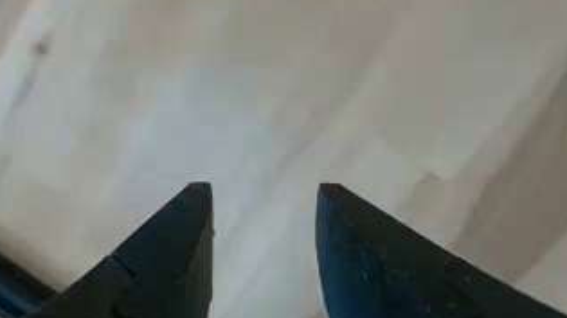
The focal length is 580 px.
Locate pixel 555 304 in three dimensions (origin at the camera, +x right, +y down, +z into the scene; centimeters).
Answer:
(13.2, 7.1, 30.8)

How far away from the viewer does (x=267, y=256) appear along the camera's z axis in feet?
1.019

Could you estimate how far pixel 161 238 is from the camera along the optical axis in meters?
0.079

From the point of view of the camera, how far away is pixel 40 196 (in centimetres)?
31.0

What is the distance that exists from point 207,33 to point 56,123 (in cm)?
9.5

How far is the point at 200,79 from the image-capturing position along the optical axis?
0.287 metres

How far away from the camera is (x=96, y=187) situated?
306 millimetres

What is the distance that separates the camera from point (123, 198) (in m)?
0.307

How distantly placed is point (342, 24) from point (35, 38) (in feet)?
0.513

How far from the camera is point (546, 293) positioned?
306 millimetres

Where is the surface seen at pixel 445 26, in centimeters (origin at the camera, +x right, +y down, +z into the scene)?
(7.4, -6.2, 27.3)

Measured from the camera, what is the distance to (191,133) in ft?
0.967

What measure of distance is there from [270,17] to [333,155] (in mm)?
75

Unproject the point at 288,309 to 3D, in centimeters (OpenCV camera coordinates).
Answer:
(0.2, 8.0, 31.9)

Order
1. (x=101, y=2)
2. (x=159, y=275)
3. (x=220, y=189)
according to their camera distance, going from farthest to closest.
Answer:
(x=220, y=189)
(x=101, y=2)
(x=159, y=275)

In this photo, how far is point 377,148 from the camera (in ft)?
0.955

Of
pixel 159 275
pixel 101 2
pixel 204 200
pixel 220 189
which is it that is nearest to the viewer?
pixel 159 275

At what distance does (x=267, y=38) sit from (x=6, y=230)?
18.2cm

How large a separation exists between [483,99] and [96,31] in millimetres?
190

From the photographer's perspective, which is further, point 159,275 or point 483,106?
point 483,106

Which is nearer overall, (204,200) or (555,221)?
(204,200)

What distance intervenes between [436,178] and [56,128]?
0.641ft
